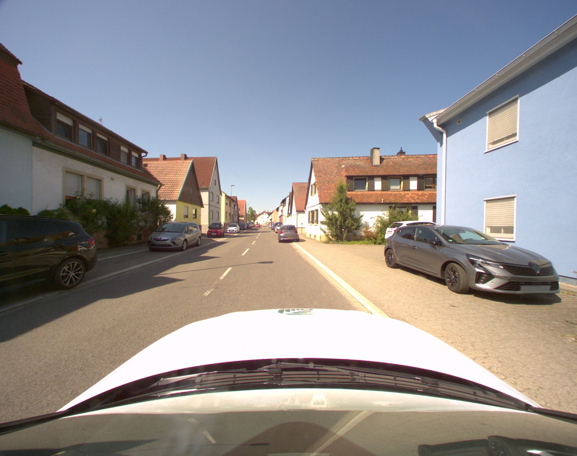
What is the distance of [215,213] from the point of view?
35.8 m

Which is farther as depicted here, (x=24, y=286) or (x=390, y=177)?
(x=390, y=177)

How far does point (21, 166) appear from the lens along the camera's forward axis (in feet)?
25.9

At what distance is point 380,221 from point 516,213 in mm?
9823

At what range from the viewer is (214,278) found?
601 cm

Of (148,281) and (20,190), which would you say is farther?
(20,190)

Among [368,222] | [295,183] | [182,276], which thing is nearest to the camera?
[182,276]

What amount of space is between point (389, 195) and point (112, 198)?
61.3 ft

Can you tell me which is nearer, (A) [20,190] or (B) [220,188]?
(A) [20,190]

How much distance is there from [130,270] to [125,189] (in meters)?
9.26

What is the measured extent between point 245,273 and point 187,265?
298 cm

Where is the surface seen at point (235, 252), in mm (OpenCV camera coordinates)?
(-3009, 1333, 11333)

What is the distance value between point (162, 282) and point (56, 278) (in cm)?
202

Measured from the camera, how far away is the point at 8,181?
7.56 meters

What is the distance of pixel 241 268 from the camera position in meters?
7.32

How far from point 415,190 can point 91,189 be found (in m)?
21.1

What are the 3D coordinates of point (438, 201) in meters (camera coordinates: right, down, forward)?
(6.16, -1.07, 9.13)

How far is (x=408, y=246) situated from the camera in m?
6.18

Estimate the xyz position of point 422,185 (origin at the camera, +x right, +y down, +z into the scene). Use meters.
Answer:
(10.31, -3.23, 17.14)

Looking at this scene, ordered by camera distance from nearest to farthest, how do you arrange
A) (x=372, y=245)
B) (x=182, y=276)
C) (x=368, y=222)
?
1. (x=182, y=276)
2. (x=372, y=245)
3. (x=368, y=222)

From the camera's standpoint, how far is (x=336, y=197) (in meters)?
17.0

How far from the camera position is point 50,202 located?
8954 mm

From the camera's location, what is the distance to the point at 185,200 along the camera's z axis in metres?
22.7
